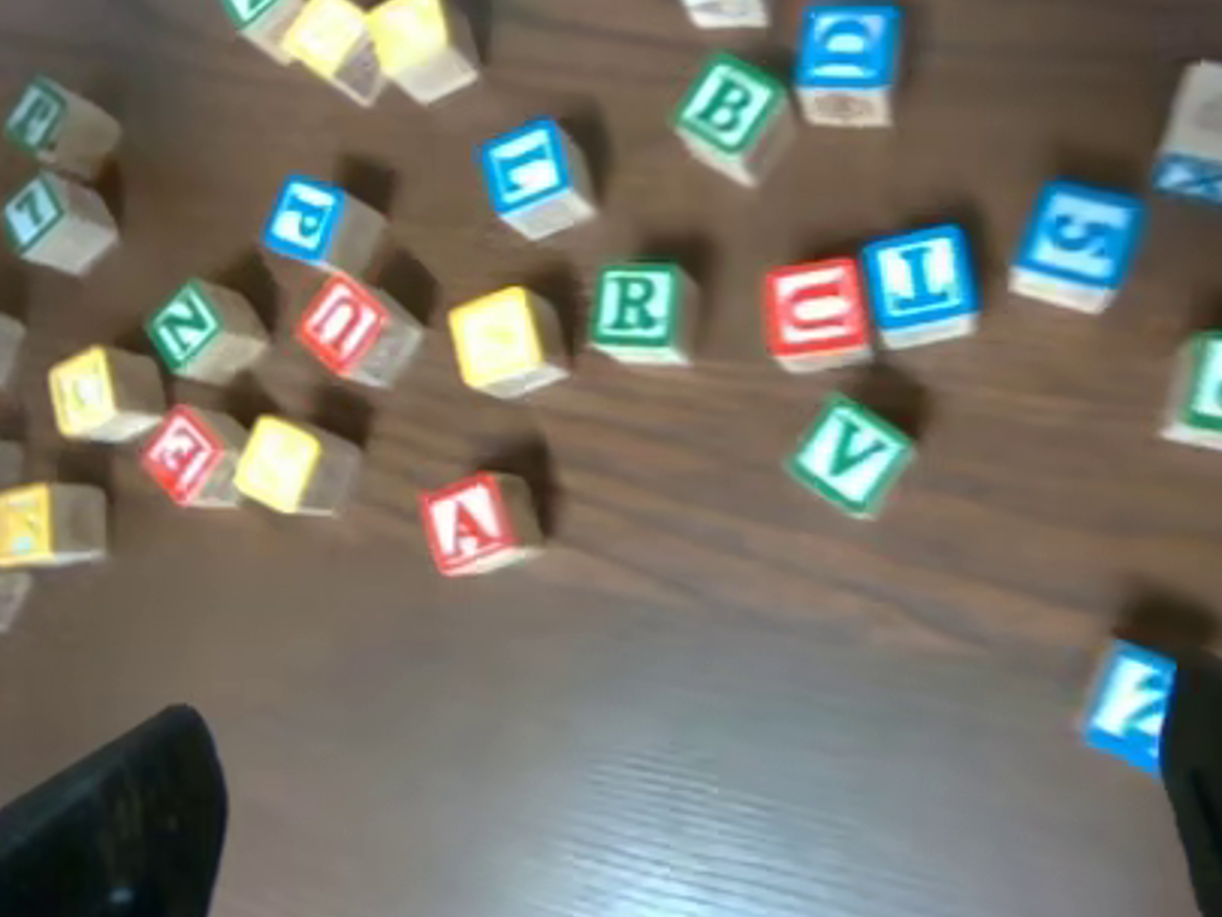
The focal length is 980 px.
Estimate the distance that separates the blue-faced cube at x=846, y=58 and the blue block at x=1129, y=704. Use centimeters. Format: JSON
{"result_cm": 22.0}
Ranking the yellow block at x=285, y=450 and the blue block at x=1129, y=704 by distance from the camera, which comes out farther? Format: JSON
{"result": "yellow block"}
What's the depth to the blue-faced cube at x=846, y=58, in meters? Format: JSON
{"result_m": 0.328}
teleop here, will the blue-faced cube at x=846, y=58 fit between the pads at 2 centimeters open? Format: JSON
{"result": false}
